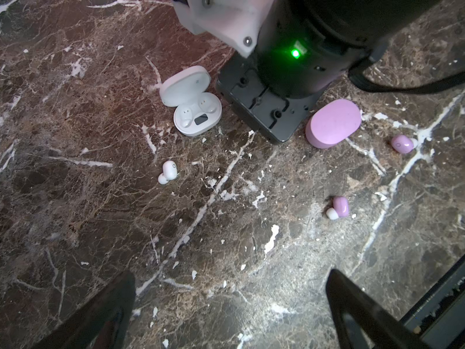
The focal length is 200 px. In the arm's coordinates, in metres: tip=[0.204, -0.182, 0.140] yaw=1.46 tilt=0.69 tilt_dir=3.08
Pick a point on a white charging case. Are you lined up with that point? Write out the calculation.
White charging case: at (182, 90)
Going straight down, the gripper lands at: (231, 243)
Gap right in the picture ~ -0.050 m
Gap up in the picture ~ 0.155 m
Picture right, in the arm's axes = (cos(yaw), sin(yaw)) = (cos(1.46), sin(1.46)) = (0.111, 0.994)
Picture up, in the arm's axes = (-sin(yaw), cos(yaw)) = (-0.994, 0.111)
Move = gap right * picture right + gap up * picture up = -0.050 * (0.111, 0.994) + 0.155 * (-0.994, 0.111) = (-0.160, -0.032) m
New position = tip + move = (0.204, -0.182) + (-0.160, -0.032) = (0.044, -0.214) m
Distance to move = sqrt((-0.160)**2 + (-0.032)**2) = 0.163 m
Lined up (within 0.02 m)? 0.163 >= 0.02, so no
